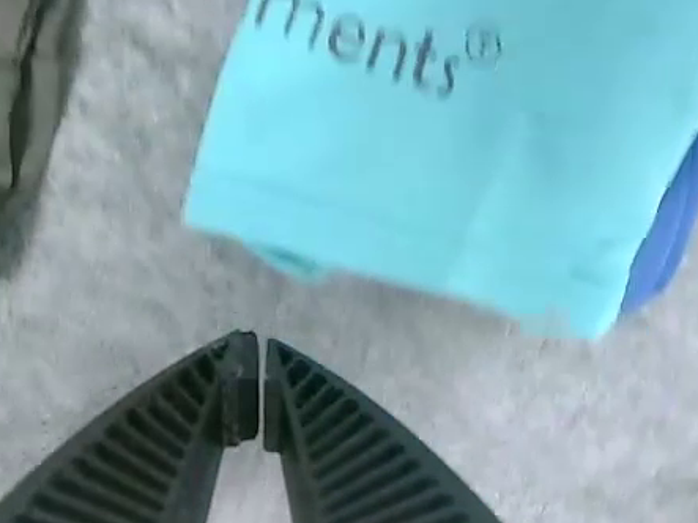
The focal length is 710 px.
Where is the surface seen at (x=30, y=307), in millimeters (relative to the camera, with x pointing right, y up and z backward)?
(-113, -17, -247)

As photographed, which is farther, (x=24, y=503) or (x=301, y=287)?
(x=301, y=287)

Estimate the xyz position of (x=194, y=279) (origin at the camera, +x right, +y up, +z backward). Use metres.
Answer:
(-0.056, -0.007, -0.254)

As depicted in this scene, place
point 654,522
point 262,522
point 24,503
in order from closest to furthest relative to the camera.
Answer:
point 24,503, point 262,522, point 654,522

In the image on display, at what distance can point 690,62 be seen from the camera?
0.696 ft

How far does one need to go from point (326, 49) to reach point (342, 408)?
0.125 metres

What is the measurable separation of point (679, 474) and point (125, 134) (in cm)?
26.2

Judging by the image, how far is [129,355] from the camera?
0.257 metres

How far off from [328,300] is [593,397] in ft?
0.383

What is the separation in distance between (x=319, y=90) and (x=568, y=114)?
0.077 metres

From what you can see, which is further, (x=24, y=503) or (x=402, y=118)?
(x=402, y=118)

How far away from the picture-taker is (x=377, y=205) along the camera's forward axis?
21.7 centimetres

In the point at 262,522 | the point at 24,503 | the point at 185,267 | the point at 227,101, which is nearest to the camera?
the point at 24,503

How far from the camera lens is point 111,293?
9.86 inches

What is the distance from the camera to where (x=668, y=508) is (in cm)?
31.4

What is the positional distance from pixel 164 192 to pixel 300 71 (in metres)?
0.072

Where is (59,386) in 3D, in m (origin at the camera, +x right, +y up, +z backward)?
(-0.106, -0.046, -0.256)

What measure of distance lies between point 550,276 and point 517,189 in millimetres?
29

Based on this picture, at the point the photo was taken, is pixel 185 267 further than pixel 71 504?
Yes

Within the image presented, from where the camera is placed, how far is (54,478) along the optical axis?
0.299 ft

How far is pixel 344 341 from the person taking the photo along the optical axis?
0.886 ft

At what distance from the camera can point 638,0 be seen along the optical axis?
0.706 ft

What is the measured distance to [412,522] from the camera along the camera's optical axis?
90 millimetres
